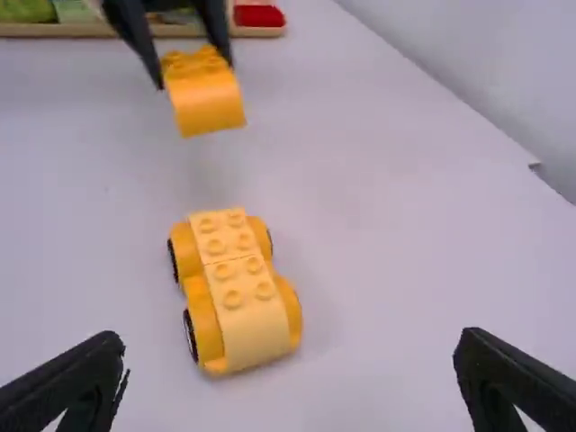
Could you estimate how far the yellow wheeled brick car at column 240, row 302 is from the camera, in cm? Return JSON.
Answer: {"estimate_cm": 17.6}
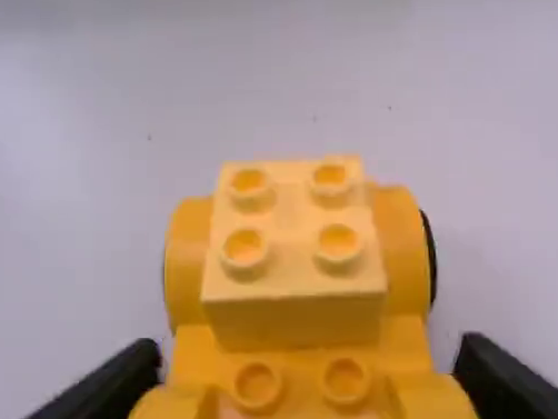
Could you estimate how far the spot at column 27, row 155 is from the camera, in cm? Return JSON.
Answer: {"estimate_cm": 17.2}
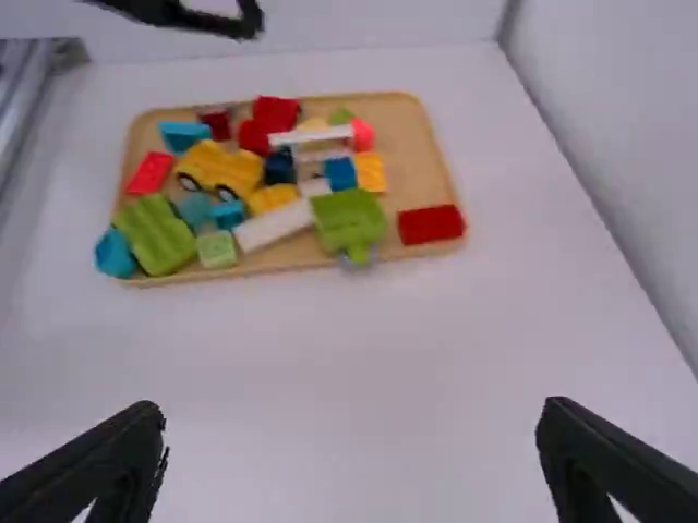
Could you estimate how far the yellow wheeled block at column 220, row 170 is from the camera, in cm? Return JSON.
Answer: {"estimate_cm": 48.3}
